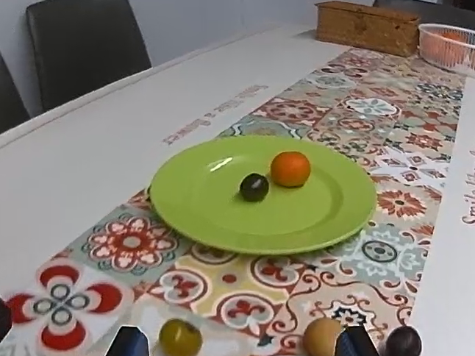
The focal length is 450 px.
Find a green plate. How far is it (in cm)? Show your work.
Pixel: (206, 216)
Endpoints: (148, 195), (376, 195)
Apparent span = 376 - 148 = 228 px
True span ≈ 22.2 cm
Distance = focal length × true span / apparent span = 450 × 22.2 / 228 = 43.8 cm
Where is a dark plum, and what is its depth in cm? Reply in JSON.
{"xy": [403, 346], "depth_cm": 27.7}
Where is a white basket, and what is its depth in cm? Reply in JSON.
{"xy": [468, 48], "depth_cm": 88.1}
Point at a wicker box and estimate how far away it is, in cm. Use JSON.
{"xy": [368, 26], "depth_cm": 103.0}
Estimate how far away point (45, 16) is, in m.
1.068
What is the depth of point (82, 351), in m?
0.295
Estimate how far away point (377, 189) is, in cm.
48.2
